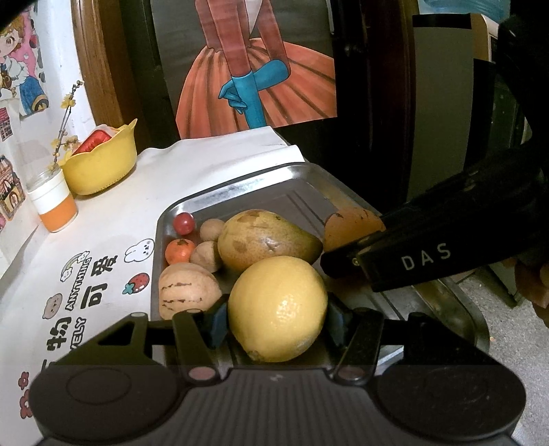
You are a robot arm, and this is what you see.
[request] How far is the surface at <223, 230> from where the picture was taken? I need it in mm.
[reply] 180 millimeters
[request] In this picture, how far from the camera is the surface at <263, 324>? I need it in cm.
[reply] 11.3 centimeters
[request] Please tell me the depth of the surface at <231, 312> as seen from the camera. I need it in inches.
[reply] 4.9 inches
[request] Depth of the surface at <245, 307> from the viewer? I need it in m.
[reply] 0.119 meters
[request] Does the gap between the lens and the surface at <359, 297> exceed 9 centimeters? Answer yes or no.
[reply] Yes
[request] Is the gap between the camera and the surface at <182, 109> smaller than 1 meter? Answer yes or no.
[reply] Yes
